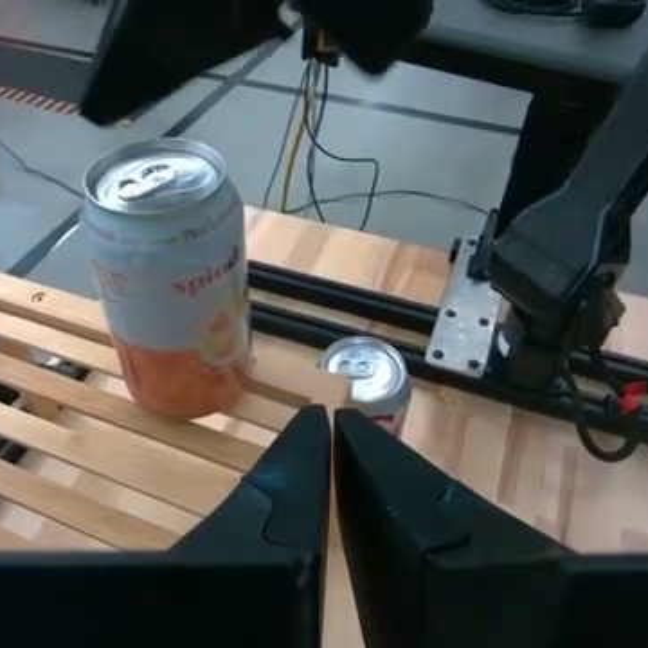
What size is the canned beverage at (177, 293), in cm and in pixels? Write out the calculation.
Real span: about 12.1 cm
Edges: (147, 140), (202, 414)
Span in pixels = sqrt((202 - 147)^2 + (414 - 140)^2) = 279 px
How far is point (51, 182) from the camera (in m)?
2.31
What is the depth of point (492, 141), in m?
2.49
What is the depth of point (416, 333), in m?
0.55
